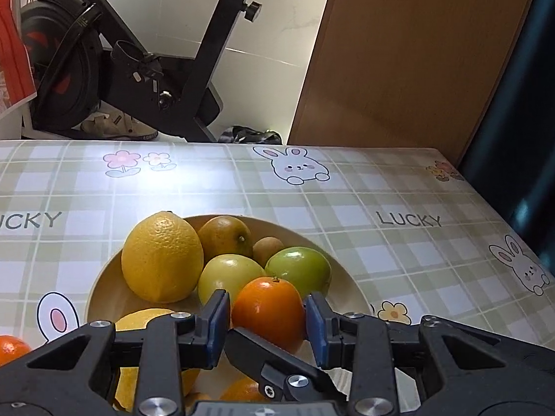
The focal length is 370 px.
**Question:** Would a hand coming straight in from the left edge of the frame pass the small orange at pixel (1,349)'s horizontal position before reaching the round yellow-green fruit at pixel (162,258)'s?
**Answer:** yes

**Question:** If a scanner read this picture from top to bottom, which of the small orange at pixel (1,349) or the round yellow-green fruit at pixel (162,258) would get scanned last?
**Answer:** the small orange

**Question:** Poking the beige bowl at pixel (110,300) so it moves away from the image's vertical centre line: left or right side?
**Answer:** right

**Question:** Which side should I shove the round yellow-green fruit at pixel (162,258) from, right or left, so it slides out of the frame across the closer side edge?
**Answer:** right

